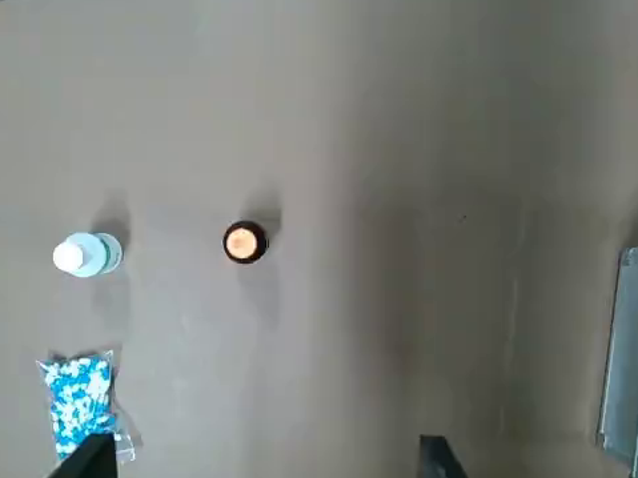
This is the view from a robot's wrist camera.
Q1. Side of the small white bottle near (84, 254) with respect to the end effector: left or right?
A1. left

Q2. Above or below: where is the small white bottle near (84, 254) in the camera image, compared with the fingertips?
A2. above

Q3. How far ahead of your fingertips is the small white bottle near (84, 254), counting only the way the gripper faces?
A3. around 14.1 in

